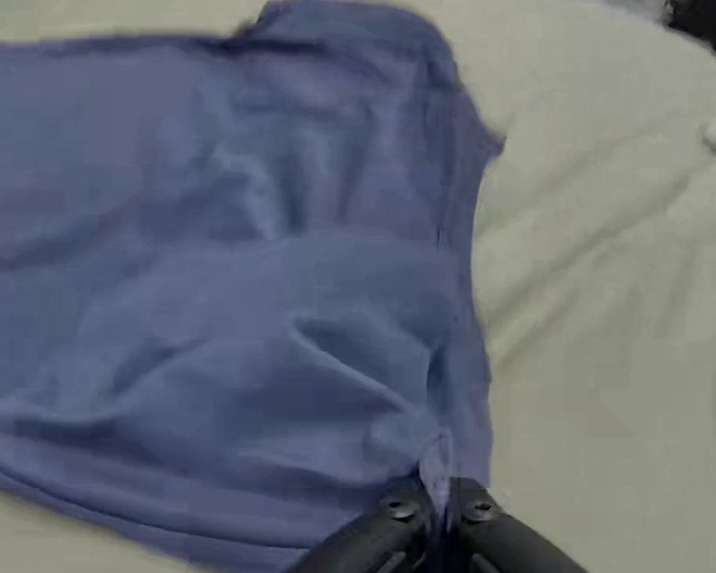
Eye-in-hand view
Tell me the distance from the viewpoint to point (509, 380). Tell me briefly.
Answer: Seen from the camera, point (509, 380) lies at a depth of 180 millimeters.
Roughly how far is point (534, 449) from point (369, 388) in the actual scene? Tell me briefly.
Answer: distance from point (534, 449) to point (369, 388) is roughly 74 millimeters
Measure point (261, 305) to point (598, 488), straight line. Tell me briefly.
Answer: The vector from point (261, 305) to point (598, 488) has a length of 159 millimeters.
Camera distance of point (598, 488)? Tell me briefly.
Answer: From the lens, point (598, 488) is about 147 millimeters away.
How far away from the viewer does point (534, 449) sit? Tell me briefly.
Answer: In this image, the depth of point (534, 449) is roughly 160 millimeters.
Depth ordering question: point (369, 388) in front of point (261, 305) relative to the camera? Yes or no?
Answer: Yes.
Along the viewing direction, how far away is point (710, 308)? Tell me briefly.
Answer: Seen from the camera, point (710, 308) lies at a depth of 206 millimeters.
